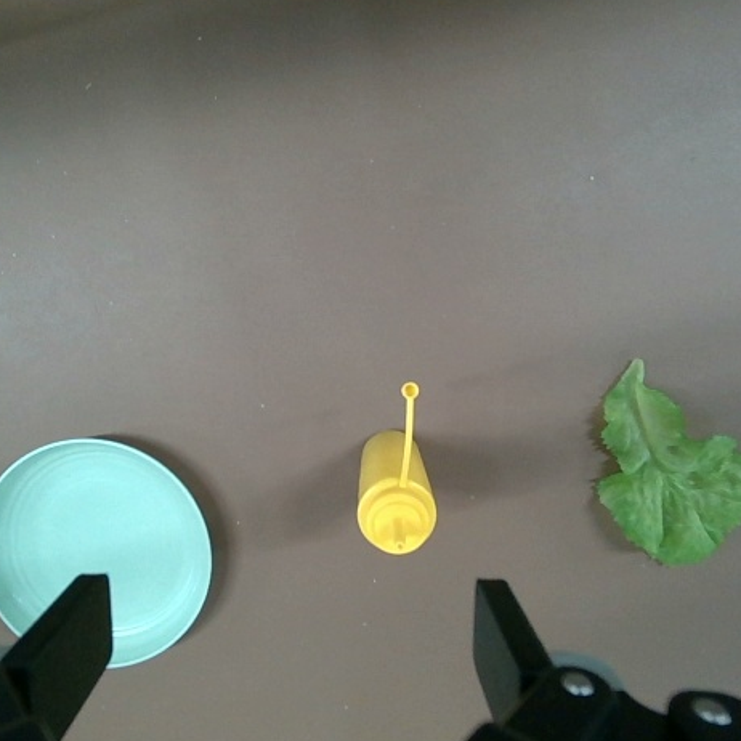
Can you confirm the jaws are lined up with the yellow squeeze bottle to within 4 cm? True or false? -> false
Tell me how much farther the gripper must advance to line up with the yellow squeeze bottle. -> 20.0 cm
My fingers vs the mint-green plate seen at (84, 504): how far apart, left to right? -> left by 20.3 cm
How much distance separates the camera from the mint-green plate? -> 52.7 cm
if the hand moves 60 cm straight ahead, does it still fall short of the lettuce leaf
True or false? -> false
For the next grasp on the lettuce leaf, shift left or shift right? -> right
